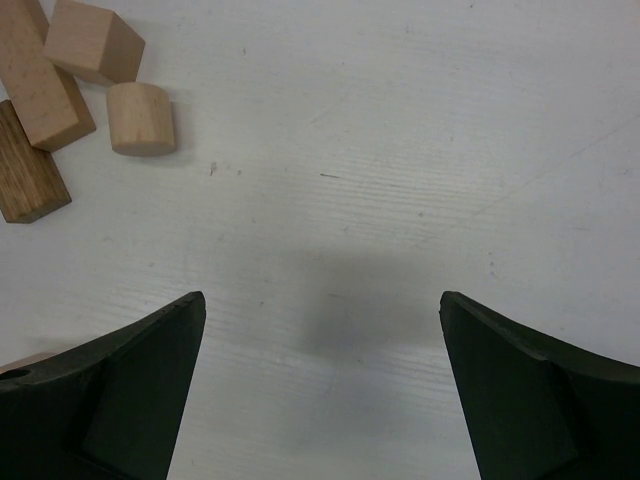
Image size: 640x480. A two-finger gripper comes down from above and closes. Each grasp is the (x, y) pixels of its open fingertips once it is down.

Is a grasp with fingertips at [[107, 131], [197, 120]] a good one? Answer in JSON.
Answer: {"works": true}

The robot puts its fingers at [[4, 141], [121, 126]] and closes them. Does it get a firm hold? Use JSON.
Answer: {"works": false, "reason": "finger_hits_object"}

